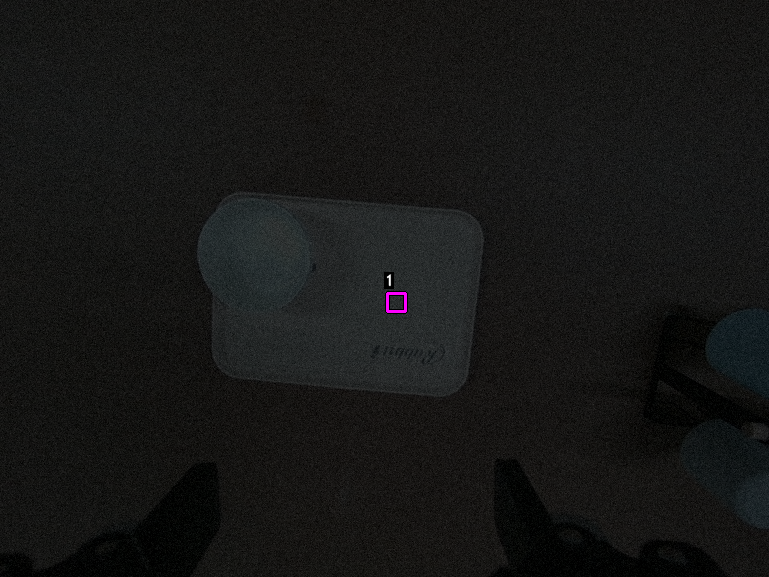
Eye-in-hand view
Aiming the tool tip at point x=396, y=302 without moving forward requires 0.8 inches right and 0.7 inches up.
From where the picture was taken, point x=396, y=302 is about 21.5 inches away.
